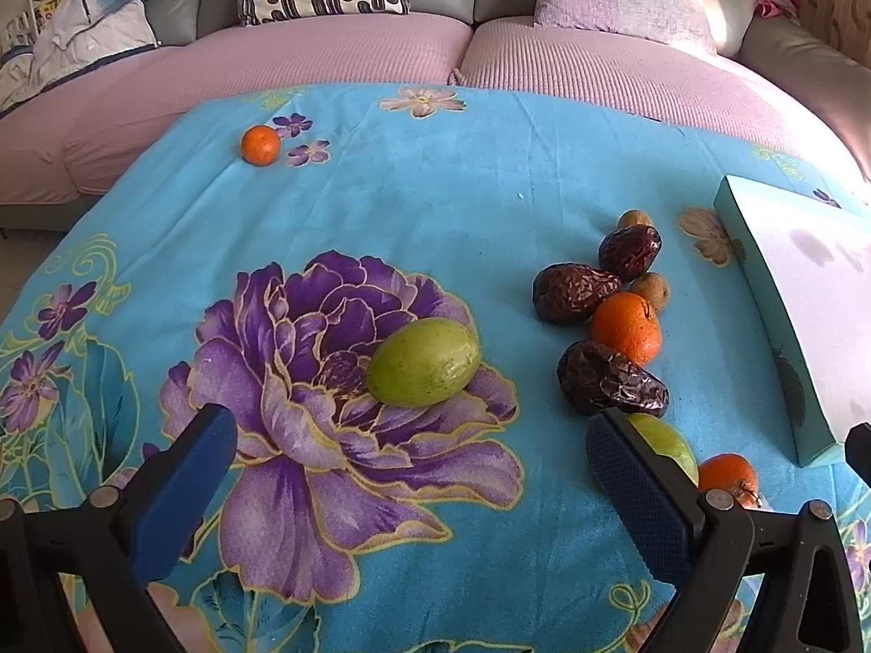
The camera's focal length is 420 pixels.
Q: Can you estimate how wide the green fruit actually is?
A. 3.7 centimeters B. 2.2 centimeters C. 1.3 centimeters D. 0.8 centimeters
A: A. 3.7 centimeters
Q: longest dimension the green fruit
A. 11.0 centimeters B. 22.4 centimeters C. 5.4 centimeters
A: C. 5.4 centimeters
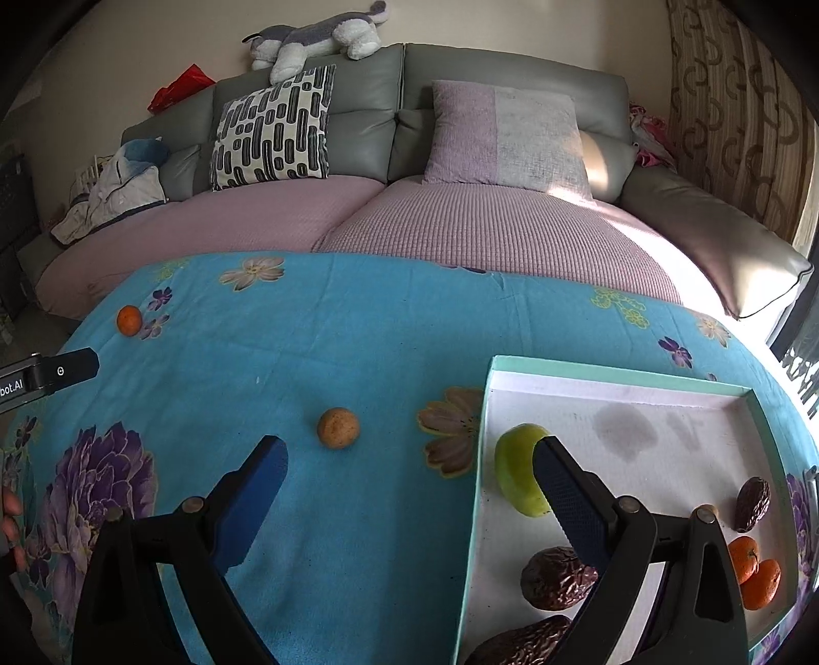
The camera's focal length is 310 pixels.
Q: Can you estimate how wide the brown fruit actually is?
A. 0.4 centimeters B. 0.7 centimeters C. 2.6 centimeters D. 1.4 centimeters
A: C. 2.6 centimeters
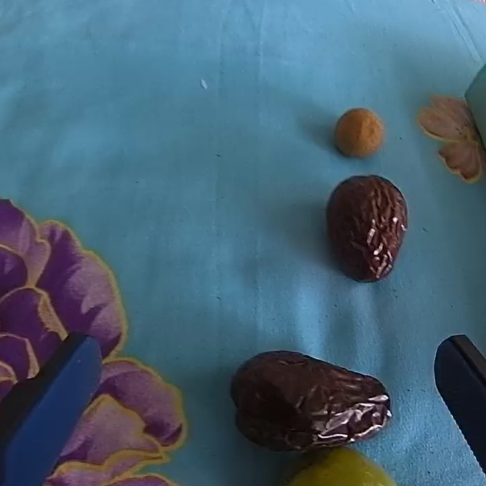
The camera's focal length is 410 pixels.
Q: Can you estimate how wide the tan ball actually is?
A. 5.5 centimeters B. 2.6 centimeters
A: B. 2.6 centimeters
